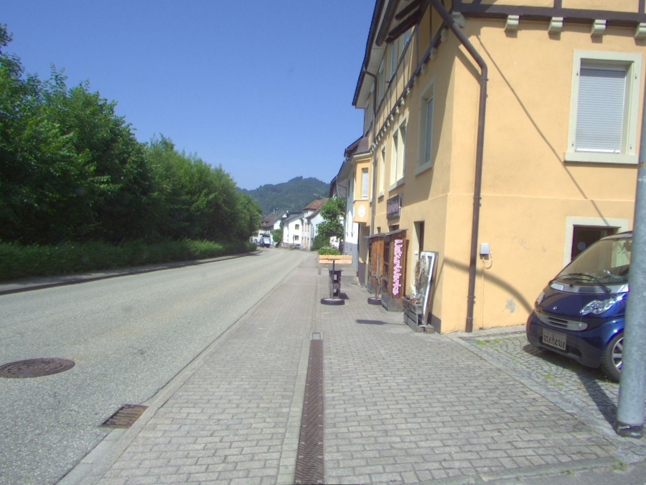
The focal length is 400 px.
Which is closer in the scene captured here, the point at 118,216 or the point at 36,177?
the point at 36,177

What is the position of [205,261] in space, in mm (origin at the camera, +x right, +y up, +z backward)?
(-9129, -1427, -30872)

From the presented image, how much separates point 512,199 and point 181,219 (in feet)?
117

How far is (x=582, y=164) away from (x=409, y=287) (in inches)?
167

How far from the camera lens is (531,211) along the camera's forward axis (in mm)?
6783

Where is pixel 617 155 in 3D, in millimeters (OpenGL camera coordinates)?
(5206, 1474, -6993)

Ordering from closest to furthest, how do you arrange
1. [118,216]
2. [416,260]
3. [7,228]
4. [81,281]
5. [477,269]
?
1. [477,269]
2. [416,260]
3. [81,281]
4. [7,228]
5. [118,216]

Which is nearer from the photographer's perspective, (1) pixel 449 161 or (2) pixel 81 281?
(1) pixel 449 161

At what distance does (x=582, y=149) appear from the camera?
696cm

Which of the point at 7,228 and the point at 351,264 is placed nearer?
the point at 7,228

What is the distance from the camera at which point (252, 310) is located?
32.7ft

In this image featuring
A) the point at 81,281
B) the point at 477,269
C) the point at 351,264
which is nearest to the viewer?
the point at 477,269

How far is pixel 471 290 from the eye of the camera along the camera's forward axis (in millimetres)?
6692

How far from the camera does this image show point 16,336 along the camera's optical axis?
613 cm

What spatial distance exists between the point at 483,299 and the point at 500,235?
3.64 feet

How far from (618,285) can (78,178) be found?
743 inches

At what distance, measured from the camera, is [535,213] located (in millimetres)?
6772

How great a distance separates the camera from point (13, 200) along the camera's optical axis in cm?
1432

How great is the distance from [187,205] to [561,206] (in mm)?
35969

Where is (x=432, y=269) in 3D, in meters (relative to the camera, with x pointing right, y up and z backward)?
(2.07, -0.49, -7.47)

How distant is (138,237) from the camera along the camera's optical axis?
27347mm

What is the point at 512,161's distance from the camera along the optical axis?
22.3ft

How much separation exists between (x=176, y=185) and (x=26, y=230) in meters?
17.9
